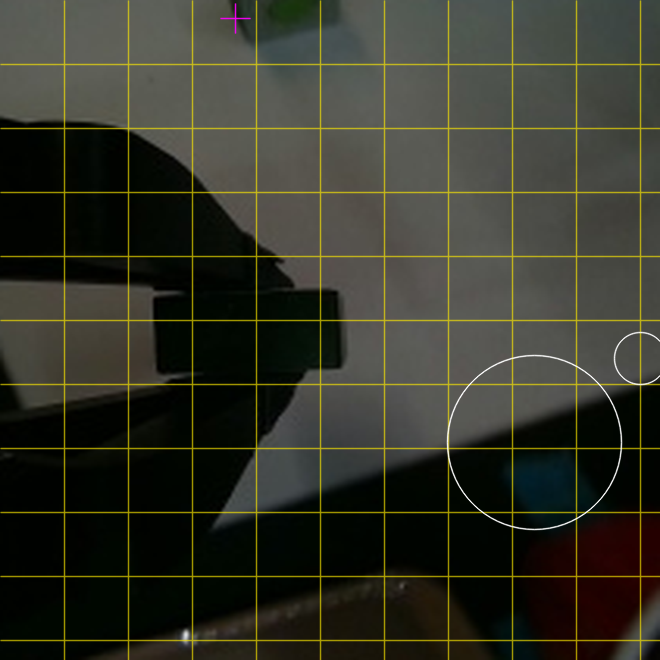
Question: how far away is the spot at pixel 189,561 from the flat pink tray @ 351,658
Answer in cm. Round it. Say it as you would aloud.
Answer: Six centimetres

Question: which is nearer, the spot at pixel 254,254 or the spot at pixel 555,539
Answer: The spot at pixel 254,254

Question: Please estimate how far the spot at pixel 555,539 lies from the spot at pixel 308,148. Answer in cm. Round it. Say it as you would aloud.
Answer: Nineteen centimetres

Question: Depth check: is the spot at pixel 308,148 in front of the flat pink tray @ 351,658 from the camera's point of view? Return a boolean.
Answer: False

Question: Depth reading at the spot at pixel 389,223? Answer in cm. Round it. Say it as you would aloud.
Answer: Twenty-three centimetres

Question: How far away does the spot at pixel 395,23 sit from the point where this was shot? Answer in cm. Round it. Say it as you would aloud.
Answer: Twenty-five centimetres

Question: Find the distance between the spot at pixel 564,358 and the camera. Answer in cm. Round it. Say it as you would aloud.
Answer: Twenty-two centimetres

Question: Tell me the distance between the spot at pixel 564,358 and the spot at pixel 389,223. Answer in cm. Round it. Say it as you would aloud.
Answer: Nine centimetres

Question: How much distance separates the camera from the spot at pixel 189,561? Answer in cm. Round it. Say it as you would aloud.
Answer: Twenty-one centimetres

